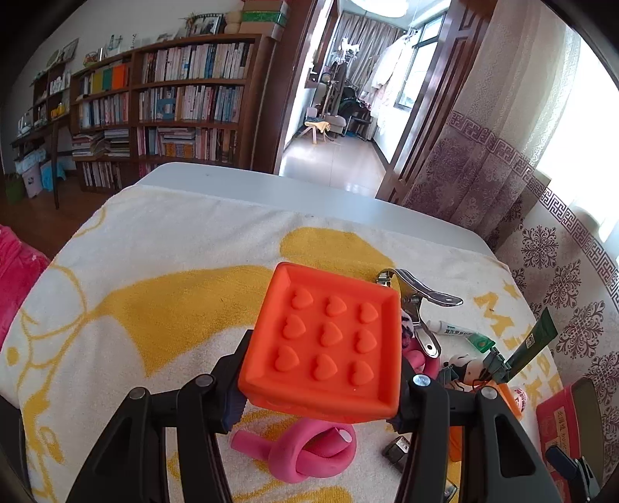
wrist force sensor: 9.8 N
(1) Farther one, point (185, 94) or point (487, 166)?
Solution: point (185, 94)
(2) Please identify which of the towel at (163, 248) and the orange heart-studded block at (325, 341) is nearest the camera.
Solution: the orange heart-studded block
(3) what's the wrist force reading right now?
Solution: The wrist force sensor reads 9.8 N.
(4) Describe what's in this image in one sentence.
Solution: A black gripper holds an orange block with raised hearts over a table covered in a white and yellow cloth, with assorted small items on it and bookshelves and an open doorway behind.
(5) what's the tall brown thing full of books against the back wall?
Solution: A wooden bookshelf.
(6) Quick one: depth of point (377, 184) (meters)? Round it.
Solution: 2.50 m
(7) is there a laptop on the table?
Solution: No, there's no laptop visible on the table.
